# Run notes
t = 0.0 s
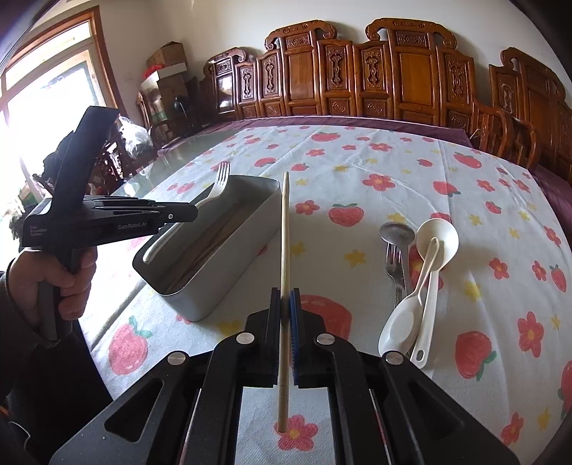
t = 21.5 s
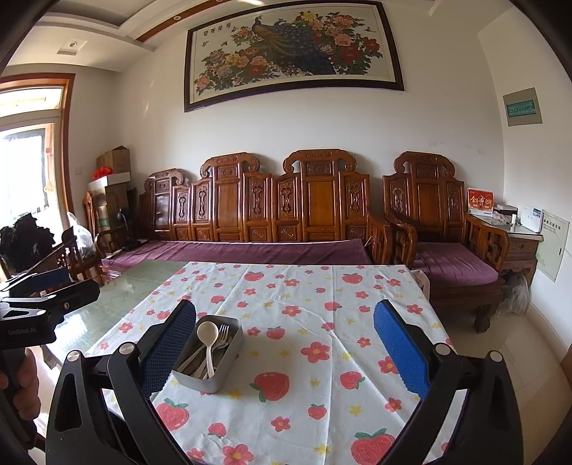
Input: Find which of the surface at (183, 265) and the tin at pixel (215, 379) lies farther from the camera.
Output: surface at (183, 265)
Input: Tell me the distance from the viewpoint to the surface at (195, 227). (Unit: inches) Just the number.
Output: 69.0
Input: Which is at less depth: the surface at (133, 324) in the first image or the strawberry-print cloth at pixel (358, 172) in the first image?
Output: surface at (133, 324) in the first image
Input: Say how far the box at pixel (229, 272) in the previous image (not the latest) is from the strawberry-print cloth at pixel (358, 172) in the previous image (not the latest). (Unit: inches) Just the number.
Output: 11.5
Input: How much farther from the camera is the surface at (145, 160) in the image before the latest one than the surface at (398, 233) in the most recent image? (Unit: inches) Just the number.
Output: 17.1
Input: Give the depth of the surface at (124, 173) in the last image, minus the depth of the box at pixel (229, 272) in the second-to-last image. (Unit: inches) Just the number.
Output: 58.4
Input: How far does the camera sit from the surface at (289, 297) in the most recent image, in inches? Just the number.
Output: 28.4
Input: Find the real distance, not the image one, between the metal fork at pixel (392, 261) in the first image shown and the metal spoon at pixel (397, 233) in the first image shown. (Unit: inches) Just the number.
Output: 1.4
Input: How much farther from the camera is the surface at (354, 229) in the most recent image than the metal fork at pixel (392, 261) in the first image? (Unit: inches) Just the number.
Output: 49.7
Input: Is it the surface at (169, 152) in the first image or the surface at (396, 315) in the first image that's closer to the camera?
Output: surface at (396, 315) in the first image
